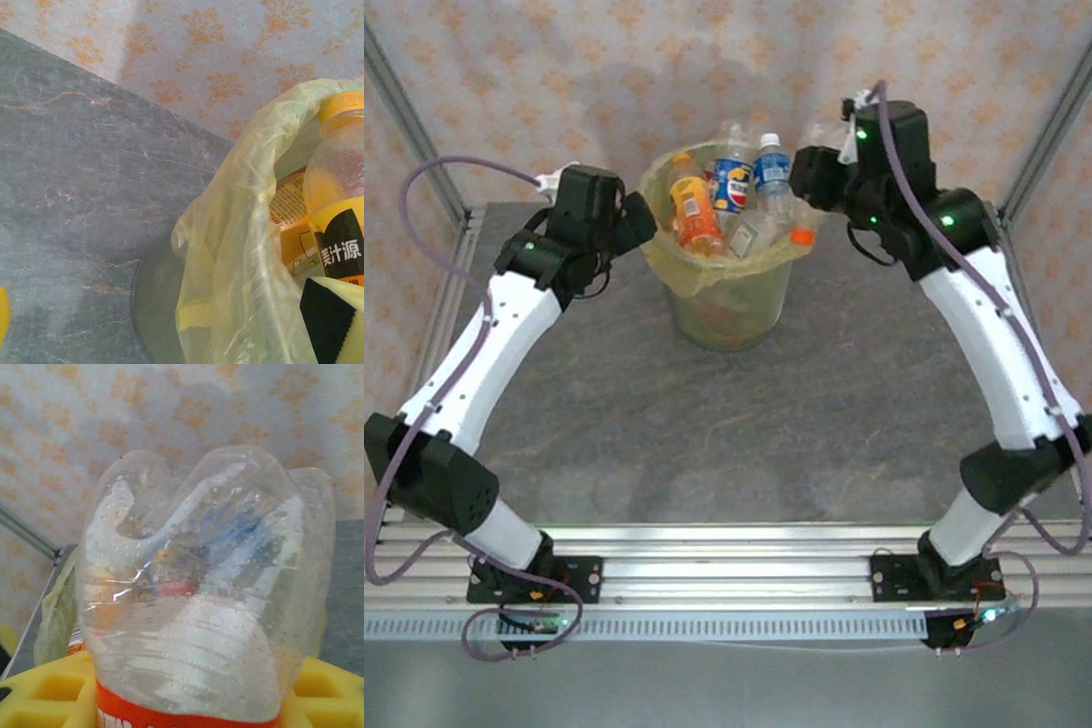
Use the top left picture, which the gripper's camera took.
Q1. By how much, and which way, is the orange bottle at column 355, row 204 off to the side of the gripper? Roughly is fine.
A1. Best guess: 10 centimetres to the right.

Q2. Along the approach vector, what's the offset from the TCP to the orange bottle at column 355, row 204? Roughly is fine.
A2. Around 6 centimetres forward.

